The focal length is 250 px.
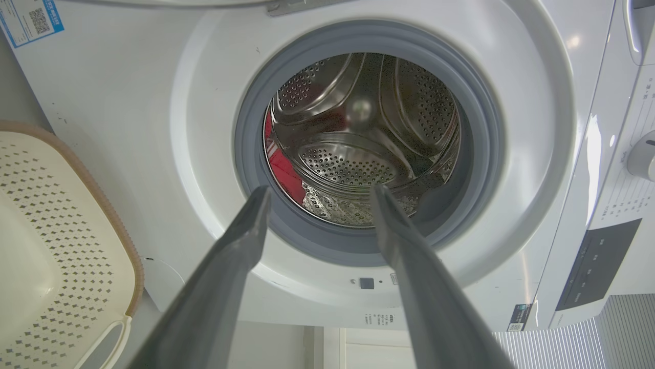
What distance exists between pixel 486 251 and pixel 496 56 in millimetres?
254

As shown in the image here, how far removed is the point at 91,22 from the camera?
28.4 centimetres

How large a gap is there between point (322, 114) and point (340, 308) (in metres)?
0.473

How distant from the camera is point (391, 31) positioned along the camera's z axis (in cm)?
26.0

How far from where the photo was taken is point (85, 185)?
0.312 metres

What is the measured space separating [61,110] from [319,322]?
1.705ft

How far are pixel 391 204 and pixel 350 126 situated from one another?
617mm

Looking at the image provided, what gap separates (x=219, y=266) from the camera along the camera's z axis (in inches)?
2.87

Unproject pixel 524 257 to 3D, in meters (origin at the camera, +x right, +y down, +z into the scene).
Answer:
(0.267, 0.106, 0.332)

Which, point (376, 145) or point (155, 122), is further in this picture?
point (376, 145)

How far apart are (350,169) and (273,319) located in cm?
44.2

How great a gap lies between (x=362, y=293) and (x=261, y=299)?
0.177m

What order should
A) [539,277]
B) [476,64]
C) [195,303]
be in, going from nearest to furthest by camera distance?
[195,303] < [476,64] < [539,277]

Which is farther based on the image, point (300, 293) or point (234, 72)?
point (300, 293)

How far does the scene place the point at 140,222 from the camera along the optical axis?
415mm

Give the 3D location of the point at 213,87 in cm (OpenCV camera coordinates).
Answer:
(-14.0, -11.3, 31.6)

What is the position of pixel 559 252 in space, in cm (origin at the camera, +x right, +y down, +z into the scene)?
(31.0, 9.8, 32.4)

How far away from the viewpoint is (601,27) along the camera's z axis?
8.51 inches

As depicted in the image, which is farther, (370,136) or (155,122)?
(370,136)

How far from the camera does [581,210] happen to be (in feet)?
0.967

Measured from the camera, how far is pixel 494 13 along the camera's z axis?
239 millimetres

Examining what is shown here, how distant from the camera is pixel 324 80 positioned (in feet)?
2.124

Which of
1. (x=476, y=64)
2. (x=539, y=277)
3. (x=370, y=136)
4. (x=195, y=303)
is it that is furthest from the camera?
(x=370, y=136)
